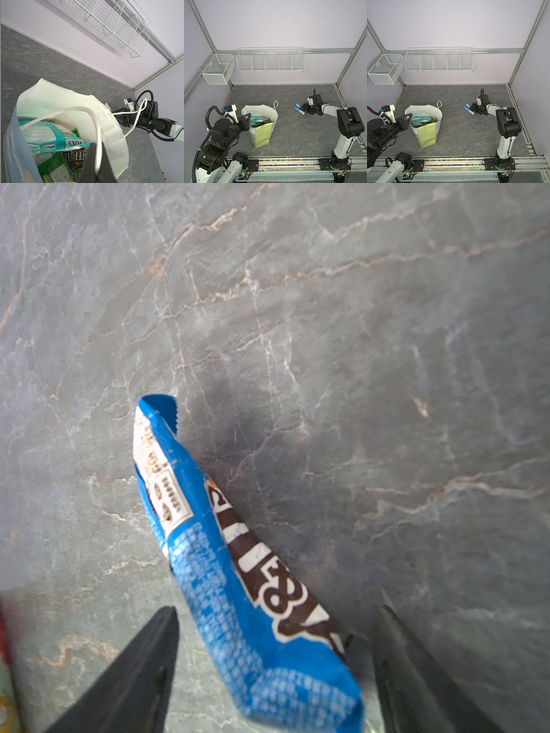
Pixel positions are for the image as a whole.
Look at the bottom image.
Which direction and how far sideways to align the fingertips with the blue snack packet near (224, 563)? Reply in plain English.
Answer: The side-to-side move that centers the gripper on the blue snack packet near (224, 563) is 1.4 centimeters to the left.
